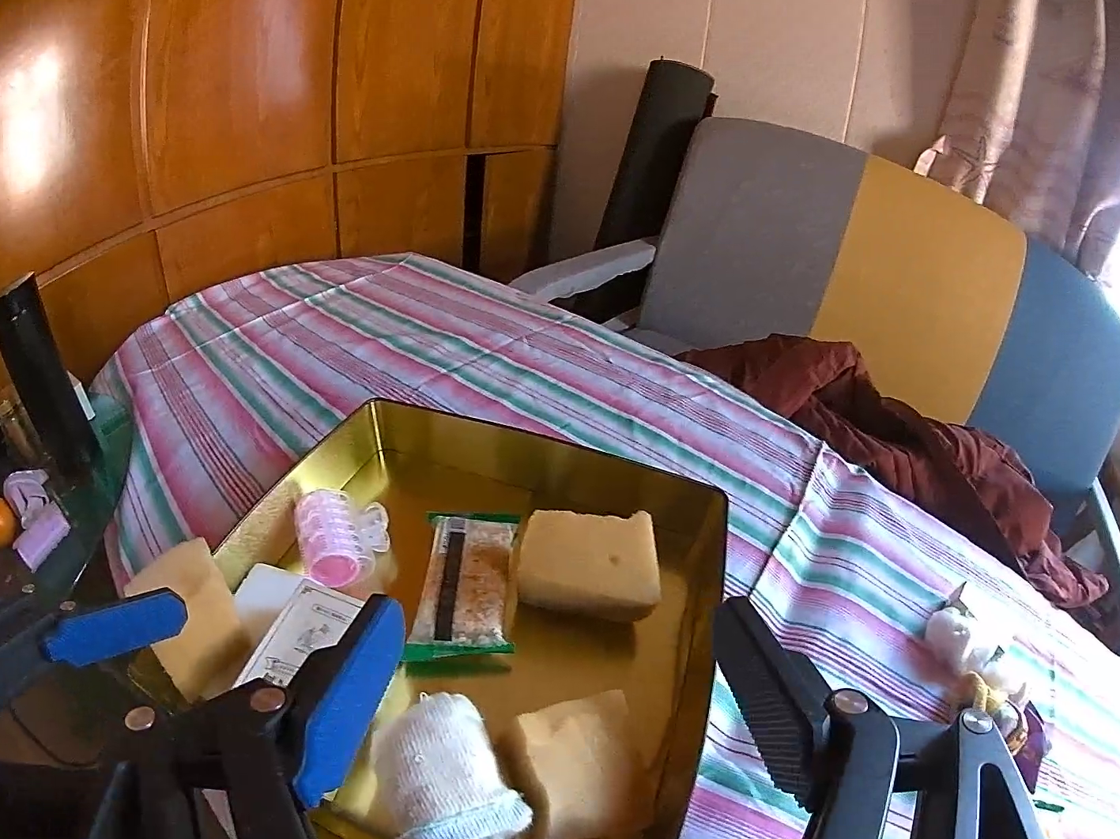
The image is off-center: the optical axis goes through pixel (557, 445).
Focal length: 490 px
in camera coordinates (x right, y down, z forward), what is the position of the green-edged snack packet? use inches.
(-2.0, 2.7, 10.7)
What translation vector, in inches, points from the camera to the pink hair roller? Axes: x right, y down, z forward.
(-5.3, 1.6, 10.7)
Determine the vector, in inches, from the camera's origin to the rolled white sock, with components along x right, y down, z forward.
(-1.8, 4.8, 6.5)
